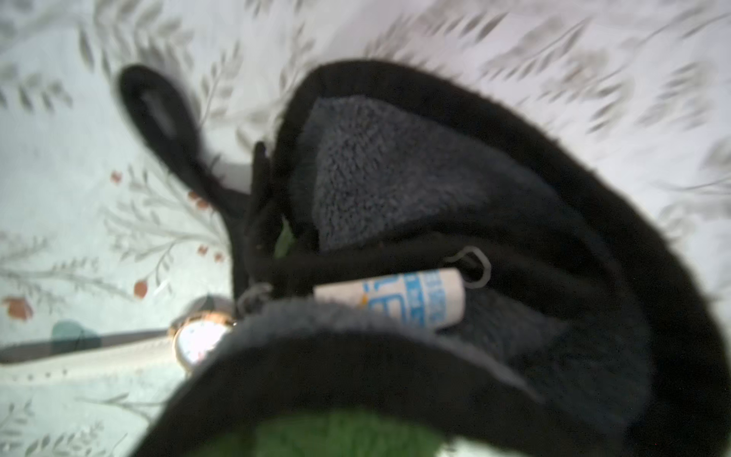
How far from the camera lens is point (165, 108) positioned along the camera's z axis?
9.4 cm

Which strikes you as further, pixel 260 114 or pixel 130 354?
pixel 130 354

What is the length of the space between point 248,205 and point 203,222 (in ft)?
0.080

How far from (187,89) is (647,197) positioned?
0.195 m

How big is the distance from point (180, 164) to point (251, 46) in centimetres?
4.9

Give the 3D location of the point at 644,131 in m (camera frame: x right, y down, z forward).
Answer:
(0.118, -0.036, 0.107)

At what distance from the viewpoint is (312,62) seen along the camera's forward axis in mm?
93

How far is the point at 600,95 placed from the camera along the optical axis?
0.102 m

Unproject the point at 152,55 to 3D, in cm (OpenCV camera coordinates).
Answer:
(-7.4, -5.5, 8.9)

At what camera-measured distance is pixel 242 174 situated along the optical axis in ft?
0.333

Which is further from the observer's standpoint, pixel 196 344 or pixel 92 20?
pixel 196 344

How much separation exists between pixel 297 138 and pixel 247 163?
0.91 inches

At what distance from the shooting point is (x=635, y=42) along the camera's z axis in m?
0.098

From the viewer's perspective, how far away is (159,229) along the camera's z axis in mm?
105

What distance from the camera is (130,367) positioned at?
0.121 metres

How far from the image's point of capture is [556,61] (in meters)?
0.098

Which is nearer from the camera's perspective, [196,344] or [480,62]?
[480,62]

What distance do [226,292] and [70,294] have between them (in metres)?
0.065

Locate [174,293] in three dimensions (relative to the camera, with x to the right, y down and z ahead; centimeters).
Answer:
(-8.3, 2.9, 11.3)

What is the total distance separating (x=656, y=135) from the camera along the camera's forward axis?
0.107 m

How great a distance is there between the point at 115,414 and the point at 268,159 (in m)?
0.144
